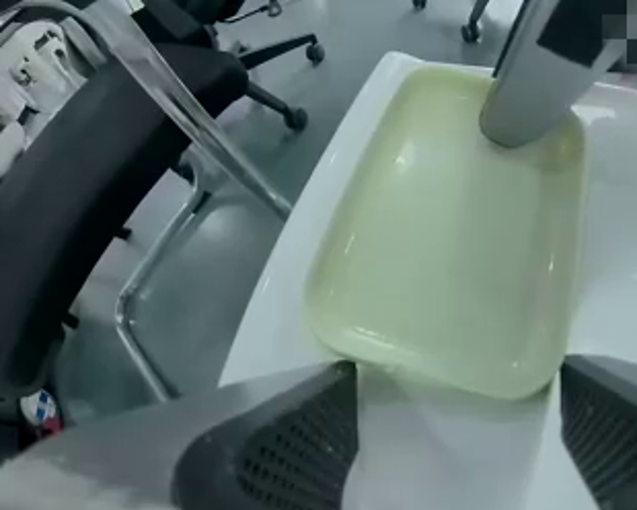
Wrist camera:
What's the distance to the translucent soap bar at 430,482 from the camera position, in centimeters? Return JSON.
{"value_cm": 8.6}
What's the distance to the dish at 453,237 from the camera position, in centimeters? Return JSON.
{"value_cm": 10.5}
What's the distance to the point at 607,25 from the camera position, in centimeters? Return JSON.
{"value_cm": 4.1}
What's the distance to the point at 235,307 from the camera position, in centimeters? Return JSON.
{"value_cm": 73.2}
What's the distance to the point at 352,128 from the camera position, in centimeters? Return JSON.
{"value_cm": 14.3}
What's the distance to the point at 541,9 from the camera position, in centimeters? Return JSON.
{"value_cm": 4.9}
